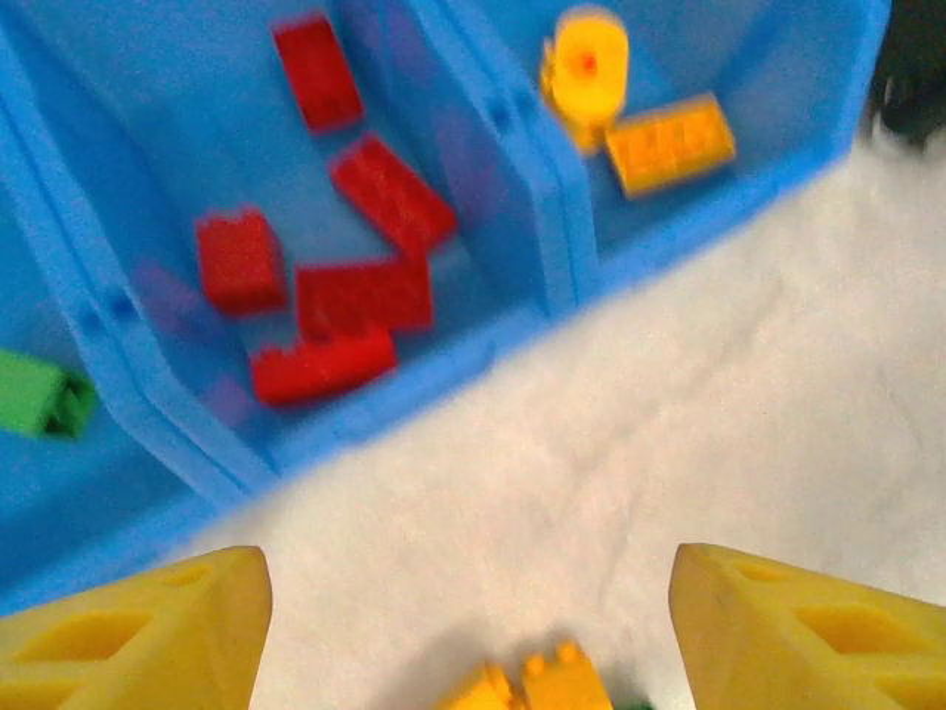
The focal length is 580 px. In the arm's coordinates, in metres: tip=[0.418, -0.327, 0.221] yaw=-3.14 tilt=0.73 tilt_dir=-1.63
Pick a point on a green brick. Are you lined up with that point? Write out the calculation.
Green brick: at (37, 397)
Where the gripper would land if lowered vertically: (444, 539)
Error right in the picture ≈ -0.181 m
Error up in the picture ≈ 0.061 m
Picture right, in the arm's axes = (cos(yaw), sin(yaw)) = (cos(-3.14), sin(-3.14)) = (-1.000, -0.002)
Picture up, in the arm's axes = (-sin(yaw), cos(yaw)) = (0.002, -1.000)
Move = error right × picture right + error up × picture up = -0.181 × (-1.000, -0.002) + 0.061 × (0.002, -1.000) = (0.181, -0.061) m
Goal = tip + move = (0.418, -0.327) + (0.181, -0.061) = (0.599, -0.388) m
Length of the move = √(0.181² + (-0.061)²) = 0.191 m
Lined up (within 0.02 m)? 0.191 ≥ 0.02, so no
